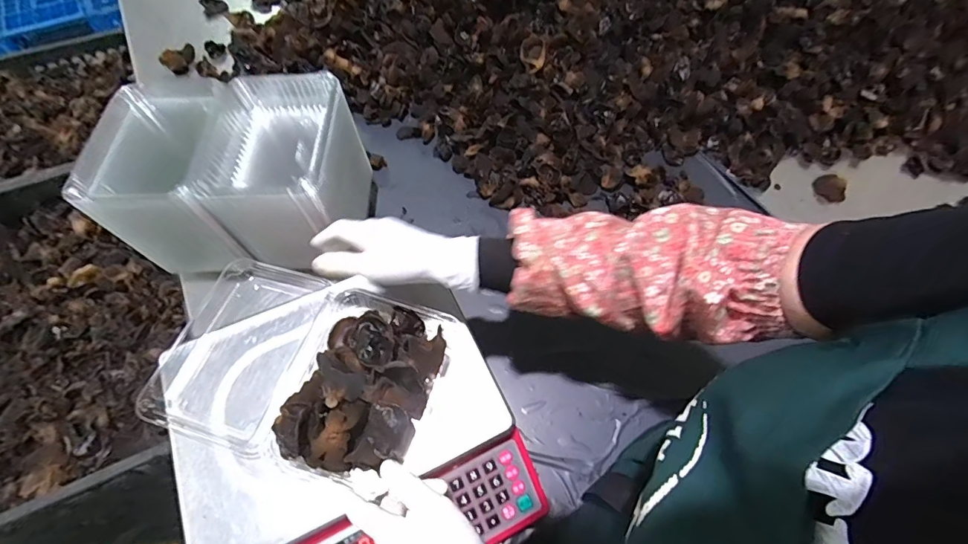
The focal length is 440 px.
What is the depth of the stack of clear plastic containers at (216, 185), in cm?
55.8
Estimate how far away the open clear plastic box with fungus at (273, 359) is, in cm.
41.3
